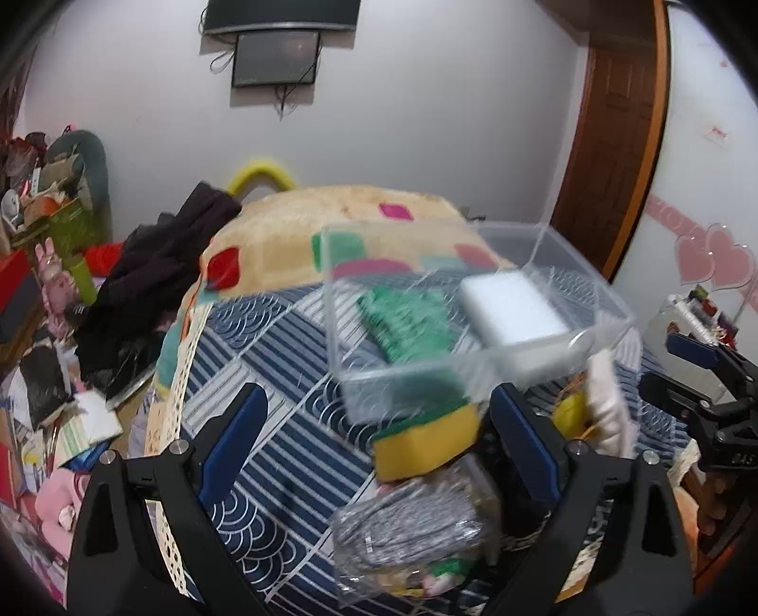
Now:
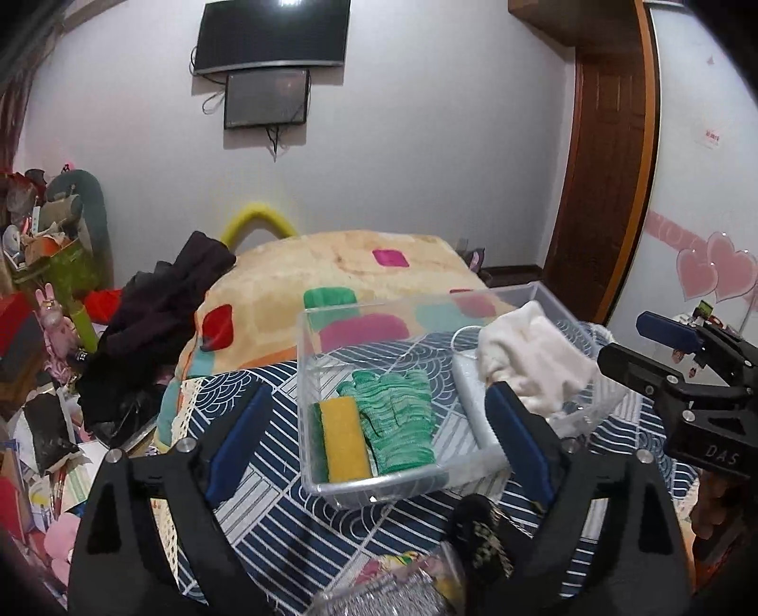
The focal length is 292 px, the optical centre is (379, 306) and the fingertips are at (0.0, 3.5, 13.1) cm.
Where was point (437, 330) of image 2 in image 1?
[447, 267]
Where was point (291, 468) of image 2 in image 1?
[306, 382]
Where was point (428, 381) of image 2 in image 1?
[443, 304]
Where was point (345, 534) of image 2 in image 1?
[362, 450]
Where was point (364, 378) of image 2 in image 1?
[383, 294]
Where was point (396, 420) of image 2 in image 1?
[415, 331]
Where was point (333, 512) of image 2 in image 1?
[349, 427]
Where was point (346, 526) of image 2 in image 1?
[362, 441]
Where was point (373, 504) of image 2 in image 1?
[391, 417]
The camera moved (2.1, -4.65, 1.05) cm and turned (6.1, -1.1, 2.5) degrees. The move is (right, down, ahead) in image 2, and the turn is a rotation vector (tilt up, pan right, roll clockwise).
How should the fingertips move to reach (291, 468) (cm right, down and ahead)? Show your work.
Match in image 1: (306, 382)
Lens distortion: too large to triangulate
Depth by eye ≈ 20.1 cm
Right of the camera ≈ -7.1 cm
Down from the camera ≈ 13.1 cm
From the fingertips = (right, down, depth) − fingertips = (-7.1, 13.1, 20.1) − (0.0, 3.5, 13.1) = (-7.1, 9.6, 7.0) cm
Between the fingers? no
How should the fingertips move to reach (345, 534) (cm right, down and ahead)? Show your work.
Match in image 1: (362, 450)
Lens distortion: too large to triangulate
Depth by eye ≈ 16.2 cm
Right of the camera ≈ -2.5 cm
Down from the camera ≈ 16.5 cm
From the fingertips = (right, down, depth) − fingertips = (-2.5, 16.5, 16.2) − (0.0, 3.5, 13.1) = (-2.5, 13.0, 3.1) cm
Between the fingers? no
